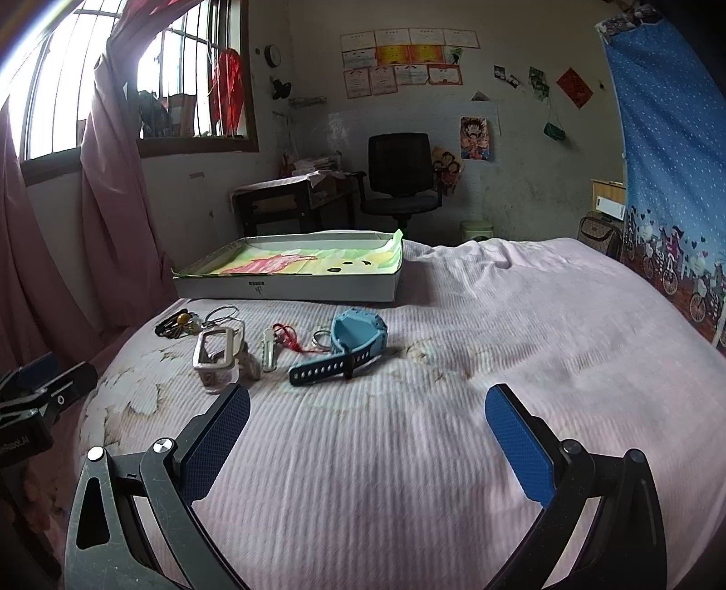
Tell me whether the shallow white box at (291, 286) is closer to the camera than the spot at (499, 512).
no
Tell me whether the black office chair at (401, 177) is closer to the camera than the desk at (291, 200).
no
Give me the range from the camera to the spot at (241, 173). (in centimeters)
123.8 cm
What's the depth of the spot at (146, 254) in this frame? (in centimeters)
58.7 cm
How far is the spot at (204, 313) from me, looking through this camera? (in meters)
0.330 m
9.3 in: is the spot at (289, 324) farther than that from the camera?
yes
